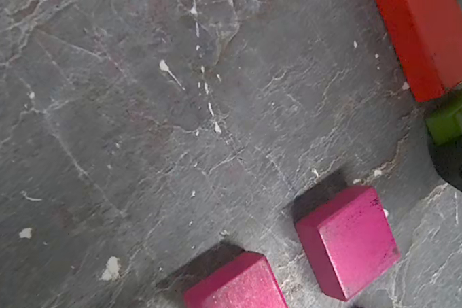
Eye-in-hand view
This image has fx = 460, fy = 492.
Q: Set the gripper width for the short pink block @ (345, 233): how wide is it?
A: approximately 3.3 cm
